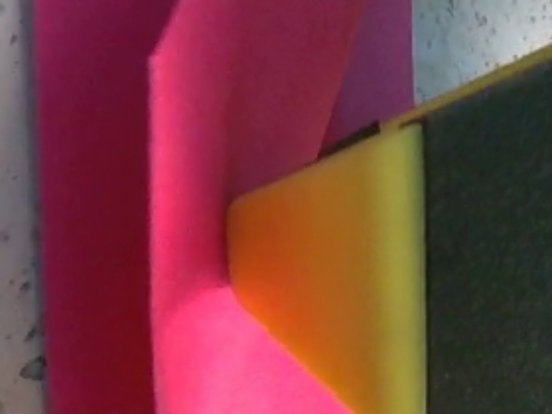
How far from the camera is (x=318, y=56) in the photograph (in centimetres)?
14.0

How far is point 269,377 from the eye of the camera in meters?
0.132

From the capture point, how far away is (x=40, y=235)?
0.332 ft

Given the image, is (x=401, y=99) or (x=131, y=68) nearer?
(x=131, y=68)

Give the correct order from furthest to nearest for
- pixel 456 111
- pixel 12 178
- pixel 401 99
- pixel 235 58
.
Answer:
pixel 401 99 > pixel 235 58 > pixel 12 178 > pixel 456 111

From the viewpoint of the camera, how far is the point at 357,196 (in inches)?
3.12

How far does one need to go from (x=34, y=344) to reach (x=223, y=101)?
1.80 inches

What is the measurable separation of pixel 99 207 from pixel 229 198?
0.021 meters

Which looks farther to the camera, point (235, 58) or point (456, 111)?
point (235, 58)

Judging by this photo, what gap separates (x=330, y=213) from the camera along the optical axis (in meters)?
0.084

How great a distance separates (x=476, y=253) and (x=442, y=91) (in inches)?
4.43

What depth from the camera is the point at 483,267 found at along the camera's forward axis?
7.4 cm

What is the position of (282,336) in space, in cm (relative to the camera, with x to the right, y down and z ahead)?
(0.1, 1.7, 9.8)

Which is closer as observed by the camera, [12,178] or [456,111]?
[456,111]

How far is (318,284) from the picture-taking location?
0.088 meters

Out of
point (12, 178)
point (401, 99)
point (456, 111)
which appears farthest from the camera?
point (401, 99)

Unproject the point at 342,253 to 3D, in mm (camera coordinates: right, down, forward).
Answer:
(7, 5, 83)

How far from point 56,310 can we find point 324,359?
3.8cm

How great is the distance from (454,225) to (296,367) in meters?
0.071

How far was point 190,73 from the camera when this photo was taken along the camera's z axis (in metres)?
0.113

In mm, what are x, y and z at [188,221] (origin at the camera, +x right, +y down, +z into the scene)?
(-13, 2, 110)

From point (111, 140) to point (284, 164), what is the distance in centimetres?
3.3

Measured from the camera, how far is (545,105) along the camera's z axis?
7.1 cm
